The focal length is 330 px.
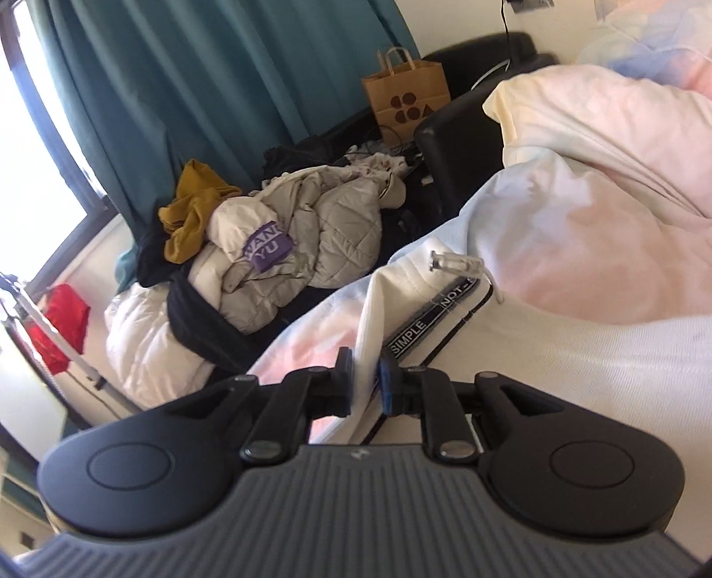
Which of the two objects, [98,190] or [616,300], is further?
[98,190]

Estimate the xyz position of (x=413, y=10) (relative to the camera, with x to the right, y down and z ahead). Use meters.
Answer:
(0.234, -1.222, 1.129)

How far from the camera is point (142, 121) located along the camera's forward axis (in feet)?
2.729

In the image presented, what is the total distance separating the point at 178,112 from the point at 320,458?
1242mm

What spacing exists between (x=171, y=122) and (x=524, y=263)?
1174 mm

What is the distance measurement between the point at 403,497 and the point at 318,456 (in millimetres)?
18

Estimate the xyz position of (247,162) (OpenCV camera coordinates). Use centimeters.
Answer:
(-42.2, -42.7, 111.7)

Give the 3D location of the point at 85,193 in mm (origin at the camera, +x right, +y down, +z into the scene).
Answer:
(-1143, -349, 976)

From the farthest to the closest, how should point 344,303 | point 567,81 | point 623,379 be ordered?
point 567,81 → point 344,303 → point 623,379

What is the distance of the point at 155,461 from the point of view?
4.6 cm

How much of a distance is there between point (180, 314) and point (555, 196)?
2.429 feet

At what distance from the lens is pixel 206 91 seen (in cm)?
95.9

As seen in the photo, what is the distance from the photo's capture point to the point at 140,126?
83.9 cm

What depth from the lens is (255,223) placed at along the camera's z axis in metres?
0.695

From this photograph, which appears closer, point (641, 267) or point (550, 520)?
point (550, 520)

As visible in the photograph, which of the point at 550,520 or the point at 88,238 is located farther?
the point at 88,238

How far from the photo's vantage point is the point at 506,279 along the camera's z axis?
192 mm

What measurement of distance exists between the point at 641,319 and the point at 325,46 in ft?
4.677

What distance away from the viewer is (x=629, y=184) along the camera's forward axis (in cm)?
23.5

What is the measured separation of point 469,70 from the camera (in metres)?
0.980

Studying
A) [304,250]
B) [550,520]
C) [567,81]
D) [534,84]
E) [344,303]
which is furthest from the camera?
[304,250]

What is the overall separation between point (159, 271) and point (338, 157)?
2.479ft

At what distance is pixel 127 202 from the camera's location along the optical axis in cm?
84.7
